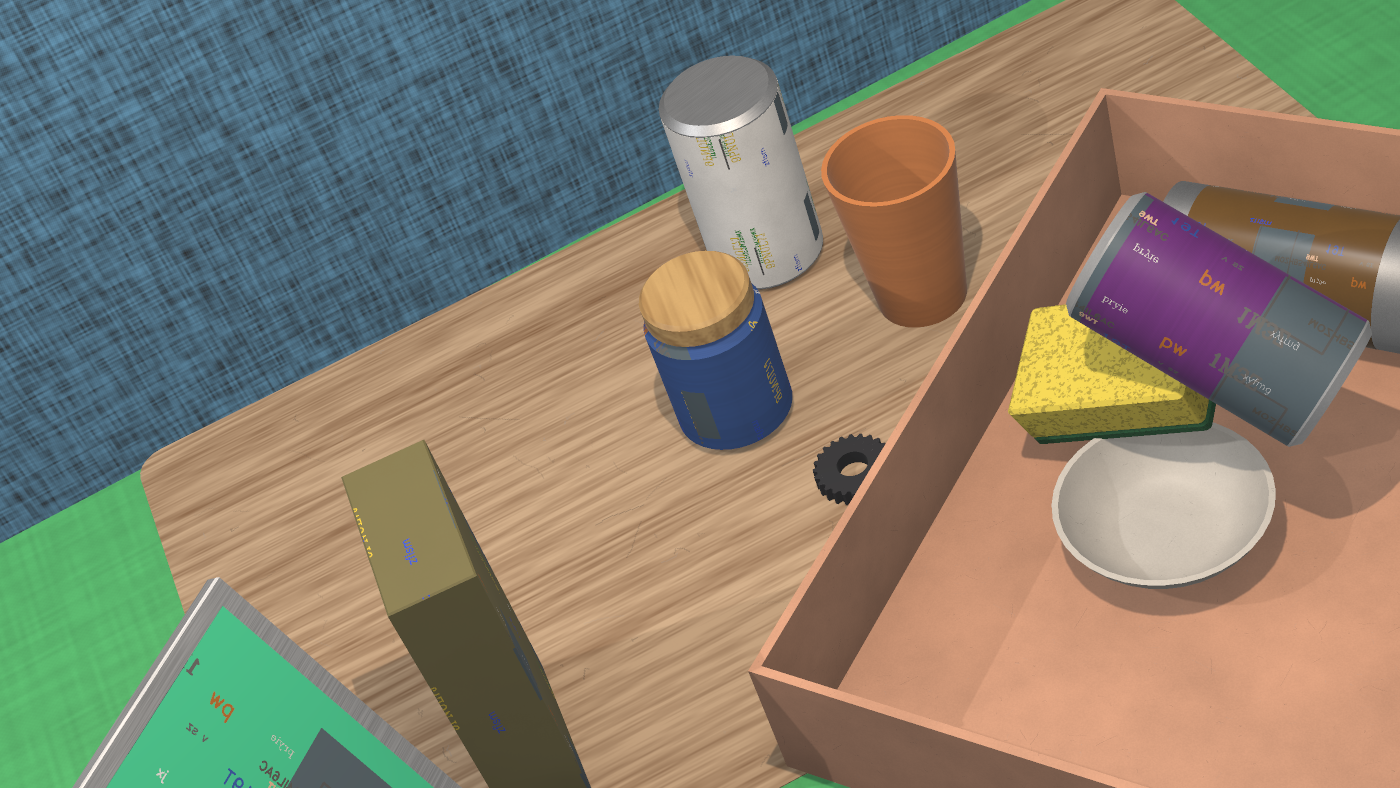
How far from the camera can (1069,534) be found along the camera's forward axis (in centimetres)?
99.7

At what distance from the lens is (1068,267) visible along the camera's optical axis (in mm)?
1134

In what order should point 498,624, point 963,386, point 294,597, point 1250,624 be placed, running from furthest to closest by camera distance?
point 294,597 > point 963,386 > point 1250,624 > point 498,624

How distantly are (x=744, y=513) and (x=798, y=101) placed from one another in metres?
0.571

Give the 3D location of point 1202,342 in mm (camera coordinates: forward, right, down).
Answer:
(934, 221, -23)

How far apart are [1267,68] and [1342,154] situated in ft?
0.529

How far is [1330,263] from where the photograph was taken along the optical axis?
102.0 cm

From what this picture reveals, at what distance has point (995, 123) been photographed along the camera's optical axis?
1252 millimetres

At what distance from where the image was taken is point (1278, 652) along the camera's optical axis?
949mm

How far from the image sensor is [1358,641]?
942 mm

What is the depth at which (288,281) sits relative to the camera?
148.4cm

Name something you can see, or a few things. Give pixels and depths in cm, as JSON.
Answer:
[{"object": "can", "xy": [1218, 318], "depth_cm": 93.0}, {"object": "bowl", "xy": [1164, 506], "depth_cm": 101.7}]

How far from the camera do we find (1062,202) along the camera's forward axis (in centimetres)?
110.9

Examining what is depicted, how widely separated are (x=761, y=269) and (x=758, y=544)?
0.605ft

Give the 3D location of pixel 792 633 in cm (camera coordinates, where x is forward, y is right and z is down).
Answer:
(94.6, 4.1, 10.7)

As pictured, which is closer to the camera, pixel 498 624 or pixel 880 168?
pixel 498 624

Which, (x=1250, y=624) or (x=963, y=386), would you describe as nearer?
(x=1250, y=624)

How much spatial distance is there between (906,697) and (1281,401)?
0.712 ft
